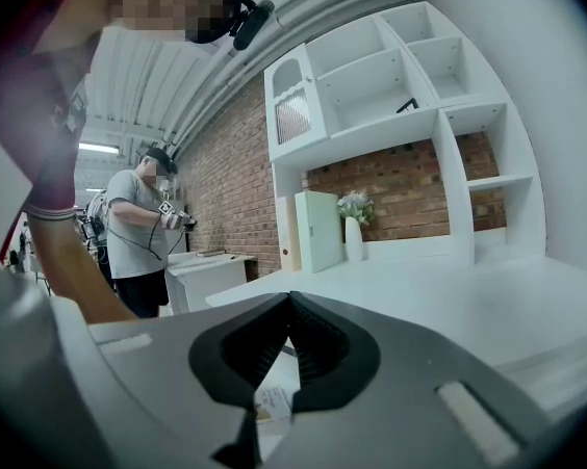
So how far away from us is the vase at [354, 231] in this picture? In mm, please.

672 mm.

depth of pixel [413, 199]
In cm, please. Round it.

61 cm.

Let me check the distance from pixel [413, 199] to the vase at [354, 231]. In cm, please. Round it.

33 cm.

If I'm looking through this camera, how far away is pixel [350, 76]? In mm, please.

475 mm.

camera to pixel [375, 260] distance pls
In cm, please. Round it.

65 cm.

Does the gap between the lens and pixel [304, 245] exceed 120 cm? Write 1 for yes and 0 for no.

0

